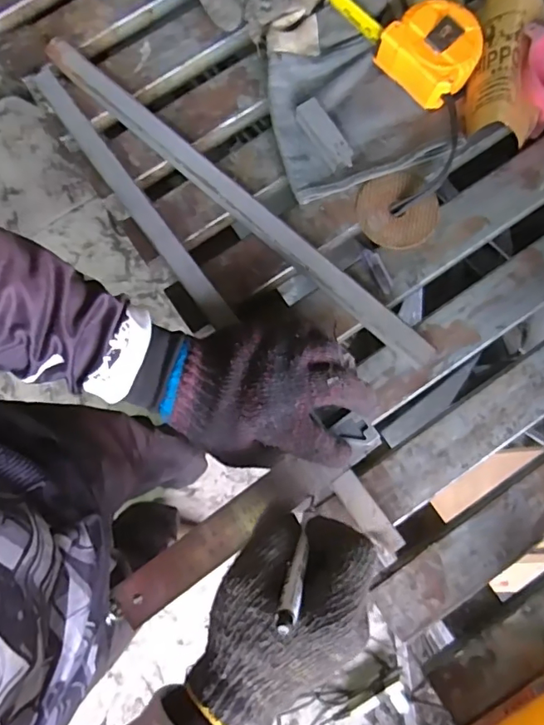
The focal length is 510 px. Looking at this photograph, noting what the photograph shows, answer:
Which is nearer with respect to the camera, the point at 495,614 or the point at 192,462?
the point at 495,614

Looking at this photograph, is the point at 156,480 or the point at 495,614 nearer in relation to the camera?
the point at 495,614

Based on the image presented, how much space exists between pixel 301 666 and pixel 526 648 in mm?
205

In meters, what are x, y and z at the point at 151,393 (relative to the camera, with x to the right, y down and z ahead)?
(-0.088, 0.023, 0.380)

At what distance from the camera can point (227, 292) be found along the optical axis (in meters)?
0.458

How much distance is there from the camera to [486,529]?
407 millimetres

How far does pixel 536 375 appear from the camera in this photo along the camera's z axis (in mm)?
426

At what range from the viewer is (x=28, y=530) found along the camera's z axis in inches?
14.54

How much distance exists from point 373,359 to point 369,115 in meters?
0.231

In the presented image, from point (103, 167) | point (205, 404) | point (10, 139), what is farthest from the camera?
point (10, 139)

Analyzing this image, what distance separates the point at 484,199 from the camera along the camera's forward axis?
1.504ft

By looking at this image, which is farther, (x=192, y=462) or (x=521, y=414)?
(x=192, y=462)

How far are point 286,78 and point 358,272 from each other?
0.622 ft

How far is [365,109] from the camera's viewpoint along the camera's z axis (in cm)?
47.9

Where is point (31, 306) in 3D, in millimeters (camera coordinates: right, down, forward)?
(-150, -34, 325)

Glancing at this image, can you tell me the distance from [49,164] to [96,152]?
108.9cm

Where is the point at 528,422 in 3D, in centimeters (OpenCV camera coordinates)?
(21.5, 5.1, 42.2)

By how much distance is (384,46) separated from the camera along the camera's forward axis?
1.484ft

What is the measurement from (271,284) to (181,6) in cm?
30.0

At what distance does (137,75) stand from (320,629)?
0.500 meters

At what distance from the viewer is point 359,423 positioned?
1.322 ft

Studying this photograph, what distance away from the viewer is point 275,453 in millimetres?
398

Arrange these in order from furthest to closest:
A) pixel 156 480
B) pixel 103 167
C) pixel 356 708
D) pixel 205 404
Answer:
pixel 356 708, pixel 156 480, pixel 103 167, pixel 205 404
